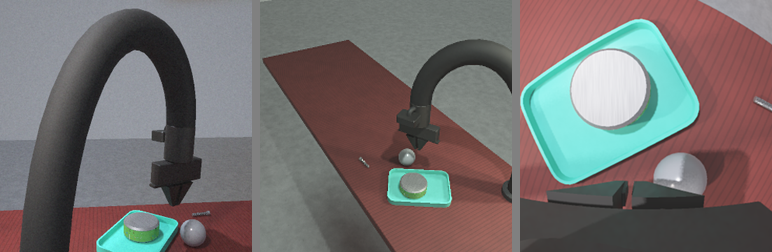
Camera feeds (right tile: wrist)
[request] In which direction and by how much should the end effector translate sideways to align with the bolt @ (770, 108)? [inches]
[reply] Just about 6.5 inches right.
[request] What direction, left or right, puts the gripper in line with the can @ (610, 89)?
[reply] Left, that's it.
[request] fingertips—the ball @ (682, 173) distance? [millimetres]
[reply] 61 millimetres from the fingertips.
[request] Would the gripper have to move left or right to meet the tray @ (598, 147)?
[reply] It's left for the tray @ (598, 147).
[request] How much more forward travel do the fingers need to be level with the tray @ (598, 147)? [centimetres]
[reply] Looks like 9.7 centimetres.
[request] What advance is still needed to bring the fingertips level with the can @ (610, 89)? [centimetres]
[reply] Something like 6.2 centimetres.
